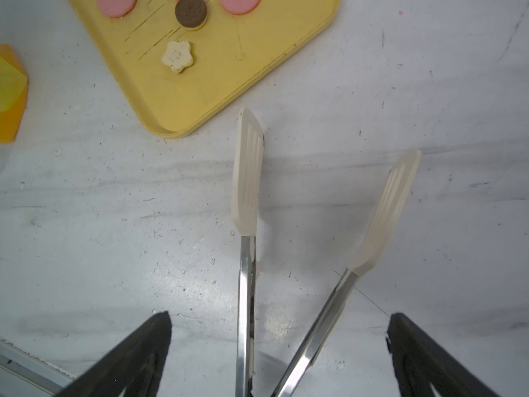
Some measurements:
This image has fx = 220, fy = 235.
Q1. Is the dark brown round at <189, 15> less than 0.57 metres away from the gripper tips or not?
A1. Yep.

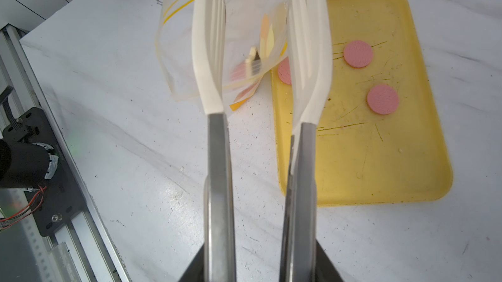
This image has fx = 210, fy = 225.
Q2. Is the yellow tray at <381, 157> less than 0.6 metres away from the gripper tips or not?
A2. Yep.

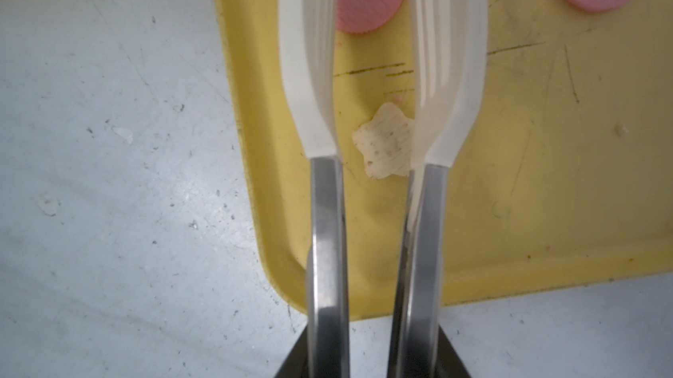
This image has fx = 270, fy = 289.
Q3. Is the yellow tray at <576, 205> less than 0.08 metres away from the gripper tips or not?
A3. Nope.

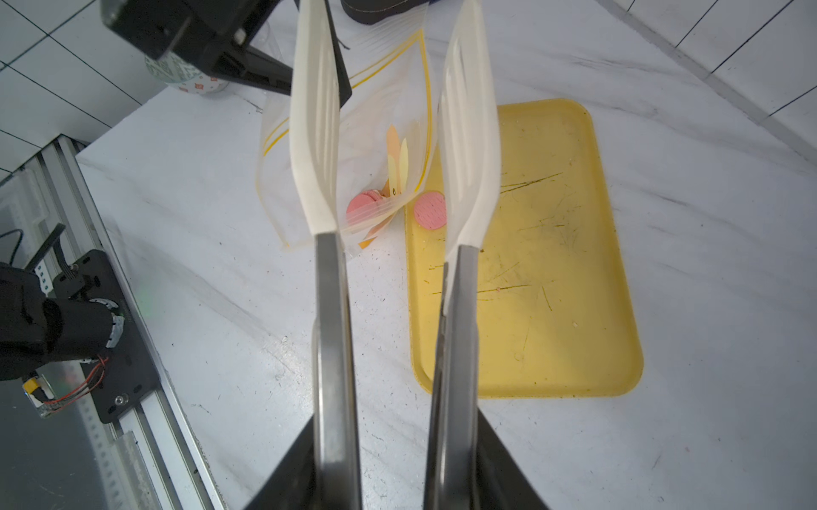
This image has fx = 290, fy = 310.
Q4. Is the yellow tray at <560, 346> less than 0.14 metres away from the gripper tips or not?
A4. Nope.

